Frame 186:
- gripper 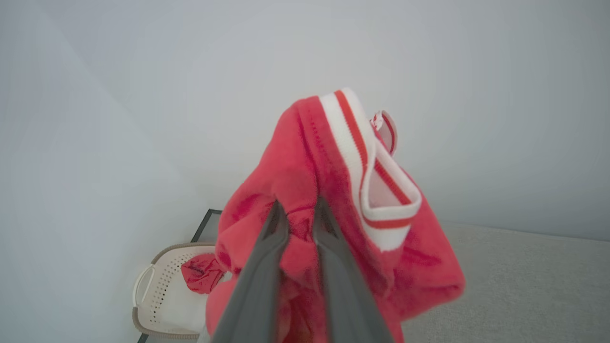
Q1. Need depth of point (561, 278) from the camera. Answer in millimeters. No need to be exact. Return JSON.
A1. {"estimate_mm": 302}

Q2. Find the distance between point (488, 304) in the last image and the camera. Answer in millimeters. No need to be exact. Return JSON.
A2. {"estimate_mm": 295}

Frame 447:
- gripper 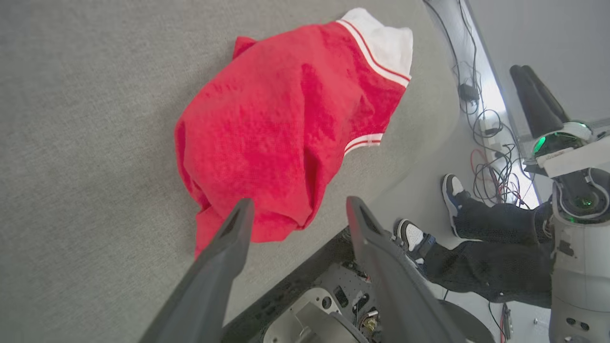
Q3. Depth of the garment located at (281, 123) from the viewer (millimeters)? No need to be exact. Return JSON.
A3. {"estimate_mm": 160}

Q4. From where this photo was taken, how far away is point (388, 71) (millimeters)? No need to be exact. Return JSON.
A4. {"estimate_mm": 305}

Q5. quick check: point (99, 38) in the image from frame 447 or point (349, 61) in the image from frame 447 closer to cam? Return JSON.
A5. {"estimate": "point (99, 38) in the image from frame 447"}

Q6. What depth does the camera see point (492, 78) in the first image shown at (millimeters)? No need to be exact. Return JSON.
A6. {"estimate_mm": 315}

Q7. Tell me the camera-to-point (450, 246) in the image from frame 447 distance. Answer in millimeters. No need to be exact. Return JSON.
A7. {"estimate_mm": 1098}

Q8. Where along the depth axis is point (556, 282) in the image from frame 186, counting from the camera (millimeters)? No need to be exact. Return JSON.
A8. {"estimate_mm": 299}

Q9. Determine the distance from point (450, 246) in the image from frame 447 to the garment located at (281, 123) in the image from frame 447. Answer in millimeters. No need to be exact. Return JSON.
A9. {"estimate_mm": 1247}

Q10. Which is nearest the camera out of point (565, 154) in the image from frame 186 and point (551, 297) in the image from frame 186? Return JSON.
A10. {"estimate": "point (551, 297) in the image from frame 186"}

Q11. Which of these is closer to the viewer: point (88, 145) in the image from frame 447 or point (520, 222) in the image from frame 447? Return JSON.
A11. {"estimate": "point (88, 145) in the image from frame 447"}

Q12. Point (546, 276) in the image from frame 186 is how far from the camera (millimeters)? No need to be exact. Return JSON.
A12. {"estimate_mm": 307}

